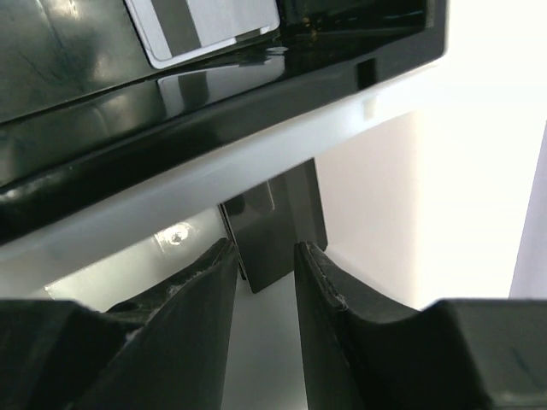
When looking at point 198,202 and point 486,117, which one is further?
point 486,117

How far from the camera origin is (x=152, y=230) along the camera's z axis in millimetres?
71

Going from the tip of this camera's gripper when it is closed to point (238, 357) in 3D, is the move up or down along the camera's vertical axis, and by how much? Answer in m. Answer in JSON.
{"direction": "down", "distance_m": 0.076}

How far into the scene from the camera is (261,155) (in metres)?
0.078

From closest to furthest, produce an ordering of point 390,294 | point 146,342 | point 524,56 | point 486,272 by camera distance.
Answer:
point 146,342 → point 390,294 → point 524,56 → point 486,272

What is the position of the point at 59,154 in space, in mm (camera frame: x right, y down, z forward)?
(-40, -9, 63)

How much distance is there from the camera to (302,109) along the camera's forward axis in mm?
81

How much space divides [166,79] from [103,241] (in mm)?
72

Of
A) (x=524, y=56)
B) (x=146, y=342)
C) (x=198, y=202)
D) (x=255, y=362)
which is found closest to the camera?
(x=146, y=342)

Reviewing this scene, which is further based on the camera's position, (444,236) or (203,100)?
(444,236)

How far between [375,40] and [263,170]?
2.08 inches

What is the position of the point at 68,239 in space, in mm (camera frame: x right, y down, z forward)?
(-38, 7, 63)

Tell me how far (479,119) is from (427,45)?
207mm

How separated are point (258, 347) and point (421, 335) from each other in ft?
0.622

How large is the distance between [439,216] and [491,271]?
0.549 ft

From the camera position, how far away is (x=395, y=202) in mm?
131

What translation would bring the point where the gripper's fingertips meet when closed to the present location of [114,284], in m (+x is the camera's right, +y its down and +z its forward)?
(-0.069, 0.019, 0.003)

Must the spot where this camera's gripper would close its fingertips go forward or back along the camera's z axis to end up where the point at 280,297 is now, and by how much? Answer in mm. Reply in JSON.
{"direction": "forward", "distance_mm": 50}

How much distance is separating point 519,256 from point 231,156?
480 millimetres

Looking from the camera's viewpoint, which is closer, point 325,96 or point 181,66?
point 325,96

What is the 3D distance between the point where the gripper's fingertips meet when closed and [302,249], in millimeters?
26

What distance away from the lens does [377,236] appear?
0.496 ft

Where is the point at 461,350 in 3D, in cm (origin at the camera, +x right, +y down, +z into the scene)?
(1.7, 1.4, 3.0)

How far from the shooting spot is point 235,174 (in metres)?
0.077

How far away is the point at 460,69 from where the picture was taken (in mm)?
228

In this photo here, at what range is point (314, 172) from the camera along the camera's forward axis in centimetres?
17.6

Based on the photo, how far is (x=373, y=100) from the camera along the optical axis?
9.0 centimetres
